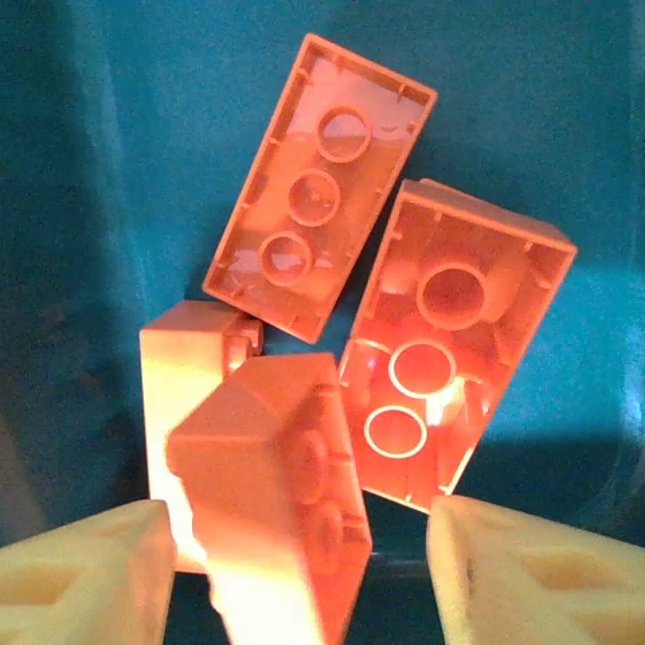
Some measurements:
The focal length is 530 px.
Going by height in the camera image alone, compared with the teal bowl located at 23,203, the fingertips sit lower.
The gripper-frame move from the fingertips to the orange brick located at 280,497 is 0 cm left, 2 cm up and 1 cm back.
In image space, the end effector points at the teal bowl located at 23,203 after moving up.
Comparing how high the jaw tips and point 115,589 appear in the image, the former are higher.
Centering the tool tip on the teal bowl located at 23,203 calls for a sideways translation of 6 cm left.
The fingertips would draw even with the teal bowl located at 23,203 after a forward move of 5 cm.
